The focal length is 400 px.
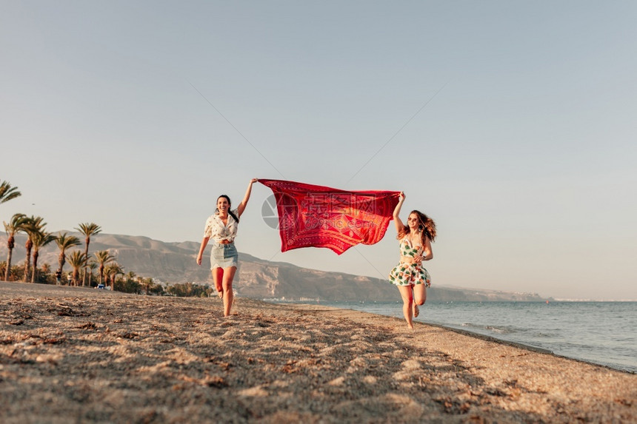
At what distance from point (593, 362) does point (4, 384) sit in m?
10.8

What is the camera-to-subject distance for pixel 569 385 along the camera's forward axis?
4004 millimetres

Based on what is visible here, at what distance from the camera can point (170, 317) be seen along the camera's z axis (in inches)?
311

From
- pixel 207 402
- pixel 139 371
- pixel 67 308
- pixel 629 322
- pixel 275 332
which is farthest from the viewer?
pixel 629 322

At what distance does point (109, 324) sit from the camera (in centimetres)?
605

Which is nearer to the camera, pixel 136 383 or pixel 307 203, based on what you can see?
pixel 136 383

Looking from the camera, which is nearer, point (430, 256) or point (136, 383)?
point (136, 383)

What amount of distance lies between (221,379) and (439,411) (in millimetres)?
1758

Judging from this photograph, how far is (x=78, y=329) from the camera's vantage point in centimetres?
529

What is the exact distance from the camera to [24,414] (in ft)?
7.16

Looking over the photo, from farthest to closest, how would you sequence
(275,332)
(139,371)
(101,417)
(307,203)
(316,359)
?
(307,203) > (275,332) > (316,359) > (139,371) > (101,417)

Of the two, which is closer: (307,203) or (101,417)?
(101,417)

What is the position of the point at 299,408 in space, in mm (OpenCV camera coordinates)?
(-132, 1379, 2805)

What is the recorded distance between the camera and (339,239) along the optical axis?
10.5 m

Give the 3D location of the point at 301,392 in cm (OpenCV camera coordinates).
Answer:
(-13, 145, 322)

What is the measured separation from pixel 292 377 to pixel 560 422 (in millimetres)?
2147

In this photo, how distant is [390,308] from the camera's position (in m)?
73.5

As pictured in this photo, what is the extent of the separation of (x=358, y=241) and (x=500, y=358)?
207 inches

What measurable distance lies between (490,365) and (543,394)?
1.29 metres

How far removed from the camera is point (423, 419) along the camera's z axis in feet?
9.30

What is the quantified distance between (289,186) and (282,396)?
7.47m

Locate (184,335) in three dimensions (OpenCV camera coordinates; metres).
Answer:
(-1.80, 1.67, 5.40)

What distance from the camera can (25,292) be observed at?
14.9 m
